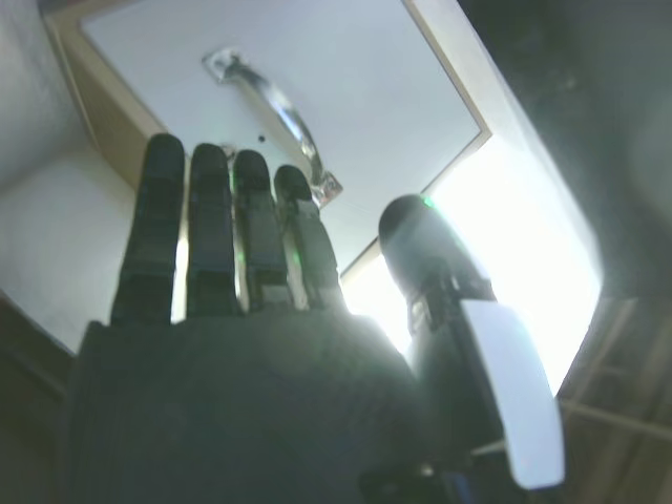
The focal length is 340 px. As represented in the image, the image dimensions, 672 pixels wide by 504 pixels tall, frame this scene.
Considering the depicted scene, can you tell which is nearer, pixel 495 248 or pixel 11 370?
pixel 11 370

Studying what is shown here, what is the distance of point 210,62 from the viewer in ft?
0.796

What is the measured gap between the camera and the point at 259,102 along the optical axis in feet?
0.839

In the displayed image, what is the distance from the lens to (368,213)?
30.4cm

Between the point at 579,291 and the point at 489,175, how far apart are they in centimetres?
35.0

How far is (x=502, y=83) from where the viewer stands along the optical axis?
623mm

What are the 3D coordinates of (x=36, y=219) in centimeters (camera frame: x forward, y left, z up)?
(34.3, 32.4, 5.5)

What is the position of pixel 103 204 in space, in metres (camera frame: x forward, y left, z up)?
(0.373, 0.268, 0.076)

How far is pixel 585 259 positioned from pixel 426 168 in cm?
60.9

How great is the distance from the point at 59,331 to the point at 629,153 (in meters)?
1.039

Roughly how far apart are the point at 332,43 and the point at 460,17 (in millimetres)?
444

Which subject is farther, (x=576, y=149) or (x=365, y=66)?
(x=576, y=149)

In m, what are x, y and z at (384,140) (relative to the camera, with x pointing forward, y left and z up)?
(0.314, -0.044, 0.123)

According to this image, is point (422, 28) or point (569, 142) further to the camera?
point (569, 142)

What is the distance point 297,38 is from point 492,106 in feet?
1.560

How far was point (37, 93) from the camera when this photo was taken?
0.250 metres

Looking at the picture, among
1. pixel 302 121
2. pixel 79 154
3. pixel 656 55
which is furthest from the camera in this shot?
pixel 656 55

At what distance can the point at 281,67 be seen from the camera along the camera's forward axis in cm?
27.0

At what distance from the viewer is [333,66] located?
292 mm

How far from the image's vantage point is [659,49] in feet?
1.813

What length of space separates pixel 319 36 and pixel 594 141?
73.3 centimetres

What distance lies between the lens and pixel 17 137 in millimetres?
275

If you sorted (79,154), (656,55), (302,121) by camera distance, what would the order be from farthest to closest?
1. (656,55)
2. (79,154)
3. (302,121)
